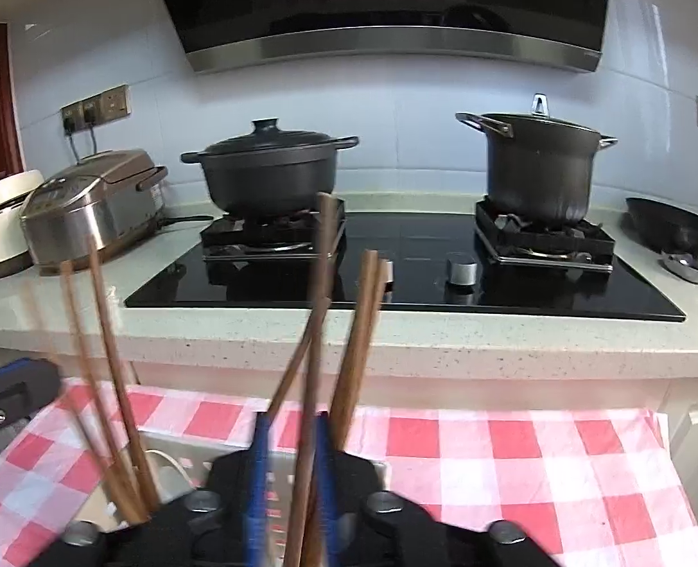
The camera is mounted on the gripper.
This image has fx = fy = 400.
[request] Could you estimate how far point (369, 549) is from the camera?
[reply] 0.065 m
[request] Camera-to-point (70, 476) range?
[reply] 0.317 m
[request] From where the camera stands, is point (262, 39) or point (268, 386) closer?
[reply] Point (268, 386)
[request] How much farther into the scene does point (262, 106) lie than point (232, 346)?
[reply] 0.465 m
